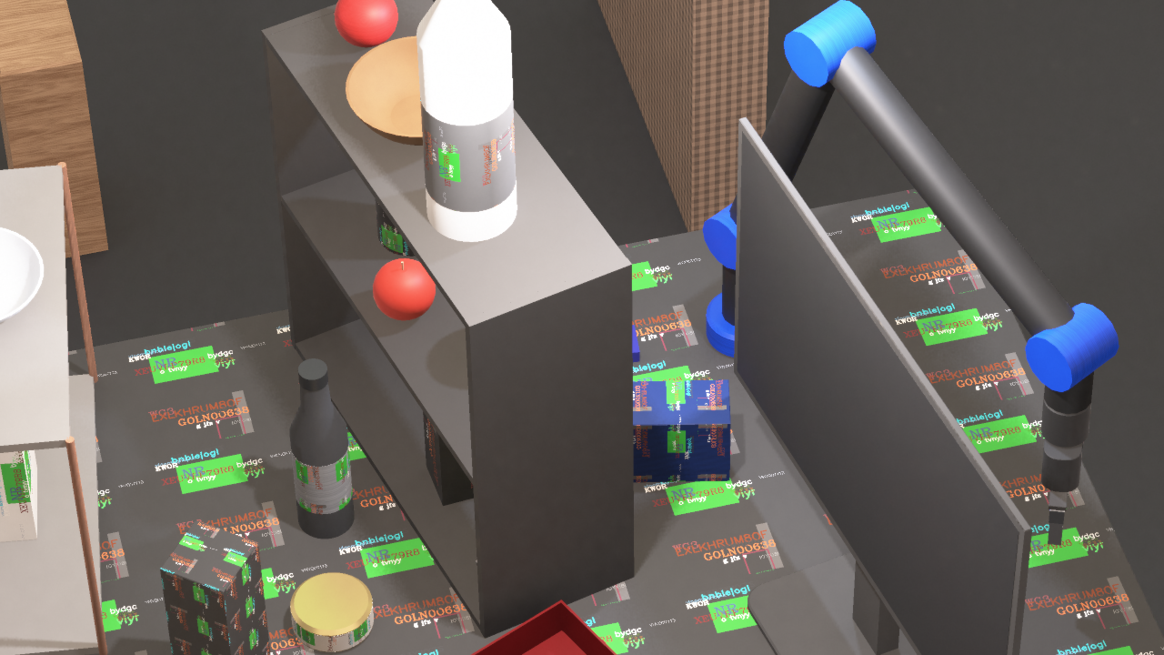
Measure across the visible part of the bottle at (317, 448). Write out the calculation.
Real size ≈ 5.9 cm
Opposite edges: (291, 451), (348, 446)
Size in the image = √((348 − 291)² + (451 − 446)²) = 57 px
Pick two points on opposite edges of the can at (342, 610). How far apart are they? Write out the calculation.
Real size ≈ 8.4 cm
Opposite edges: (291, 616), (372, 608)
Size in the image = √((372 − 291)² + (616 − 608)²) = 81 px
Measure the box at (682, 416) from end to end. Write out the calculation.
Real size ≈ 11.0 cm
Opposite edges: (682, 380), (682, 481)
Size in the image = 481 − 380 = 101 px
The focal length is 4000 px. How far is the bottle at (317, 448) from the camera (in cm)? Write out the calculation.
Depth = focal length × real size / size in the image = 4000 × 5.9 / 57 = 414.0 cm
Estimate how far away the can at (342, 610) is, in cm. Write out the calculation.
Depth = focal length × real size / size in the image = 4000 × 8.4 / 81 = 414.8 cm
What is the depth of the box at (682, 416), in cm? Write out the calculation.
Depth = focal length × real size / size in the image = 4000 × 11.0 / 101 = 435.6 cm
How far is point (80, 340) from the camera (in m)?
5.54
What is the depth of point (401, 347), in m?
4.10
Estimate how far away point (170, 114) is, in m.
5.86
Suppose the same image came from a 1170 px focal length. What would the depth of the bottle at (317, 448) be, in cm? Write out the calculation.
Depth = focal length × real size / size in the image = 1170 × 5.9 / 57 = 121.1 cm
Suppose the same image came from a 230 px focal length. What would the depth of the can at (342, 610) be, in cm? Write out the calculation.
Depth = focal length × real size / size in the image = 230 × 8.4 / 81 = 23.9 cm
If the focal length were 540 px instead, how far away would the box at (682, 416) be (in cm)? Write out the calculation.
Depth = focal length × real size / size in the image = 540 × 11.0 / 101 = 58.8 cm
